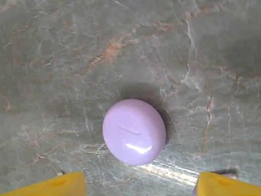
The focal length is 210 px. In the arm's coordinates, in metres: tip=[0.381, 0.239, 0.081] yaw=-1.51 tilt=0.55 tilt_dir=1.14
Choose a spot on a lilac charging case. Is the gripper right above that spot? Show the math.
Lilac charging case: pixel (134, 131)
Where the gripper would land: (183, 136)
Gap right in the picture: about -0.028 m
Gap up in the picture: about 0.006 m
Picture right, in the arm's axes = (cos(yaw), sin(yaw)) = (cos(-1.51), sin(-1.51)) = (0.061, -0.998)
Picture up, in the arm's axes = (-sin(yaw), cos(yaw)) = (0.998, 0.061)
Move = gap right * picture right + gap up * picture up = -0.028 * (0.061, -0.998) + 0.006 * (0.998, 0.061) = (0.004, 0.028) m
Target = tip + move = (0.381, 0.239) + (0.004, 0.028) = (0.385, 0.267) m
Distance to move = sqrt(0.004^2 + 0.028^2) = 0.028 m
Lined up (within 0.02 m)? 0.028 >= 0.02, so no
